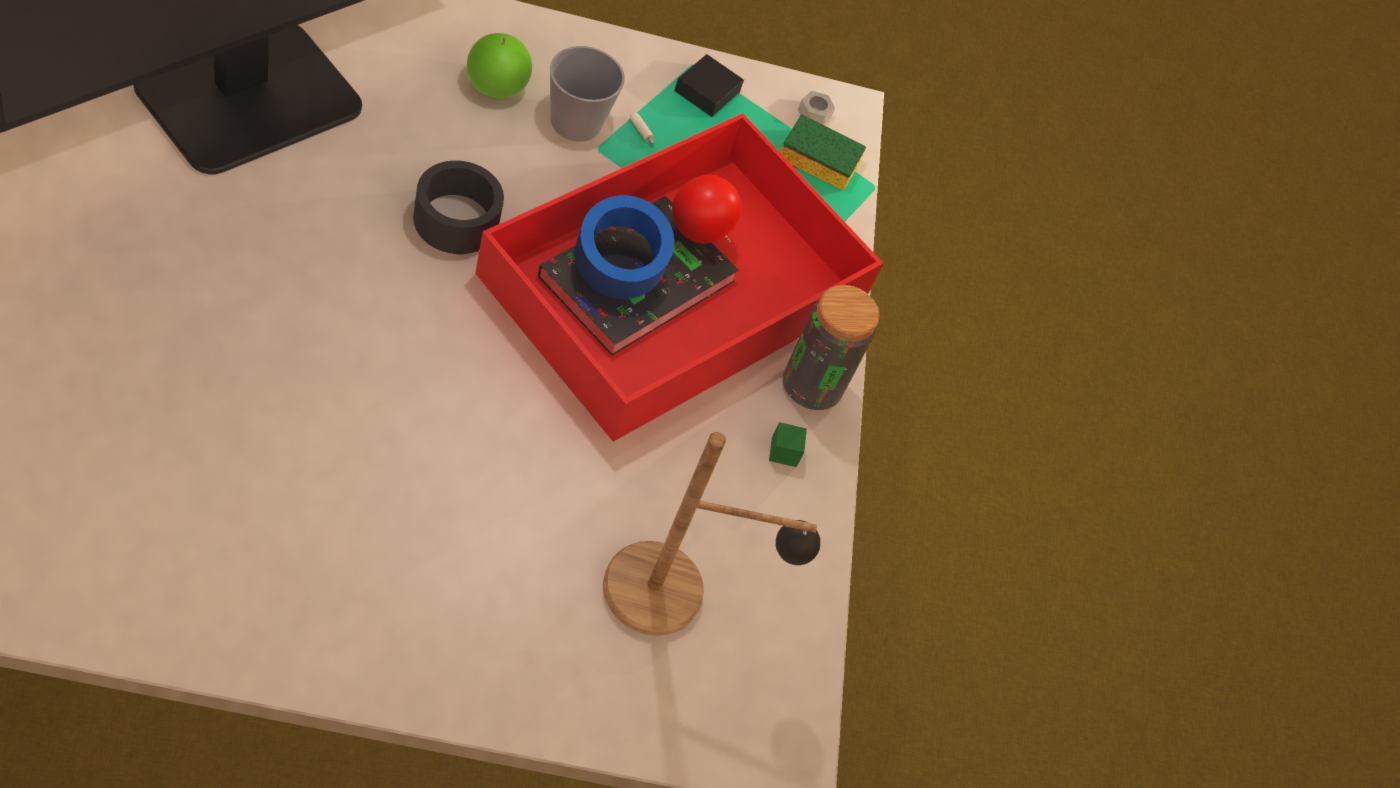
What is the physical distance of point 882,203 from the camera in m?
3.141

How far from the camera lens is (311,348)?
178.6cm

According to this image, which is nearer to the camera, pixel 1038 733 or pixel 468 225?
pixel 468 225

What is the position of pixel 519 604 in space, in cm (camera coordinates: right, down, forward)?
(-18.0, 21.0, 167.4)

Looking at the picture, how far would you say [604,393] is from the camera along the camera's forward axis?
5.812ft

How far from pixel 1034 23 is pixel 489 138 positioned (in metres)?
1.858

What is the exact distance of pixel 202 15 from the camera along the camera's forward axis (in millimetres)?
1797

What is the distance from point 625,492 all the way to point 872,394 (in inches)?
46.37

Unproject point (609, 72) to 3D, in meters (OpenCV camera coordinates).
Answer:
(-0.109, -0.386, 2.018)

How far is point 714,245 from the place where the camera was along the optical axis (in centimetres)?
195.7

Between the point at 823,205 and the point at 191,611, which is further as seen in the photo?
the point at 823,205

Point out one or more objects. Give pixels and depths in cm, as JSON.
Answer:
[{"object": "monitor", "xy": [191, 101], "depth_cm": 192.4}, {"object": "cube", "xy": [787, 444], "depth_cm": 181.5}]

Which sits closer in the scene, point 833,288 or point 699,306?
point 833,288

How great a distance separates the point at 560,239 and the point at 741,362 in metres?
0.260

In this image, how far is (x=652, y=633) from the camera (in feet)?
5.516

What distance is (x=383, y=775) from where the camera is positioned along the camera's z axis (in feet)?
7.629

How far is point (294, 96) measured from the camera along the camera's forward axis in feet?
6.436

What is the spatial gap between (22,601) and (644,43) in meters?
1.037
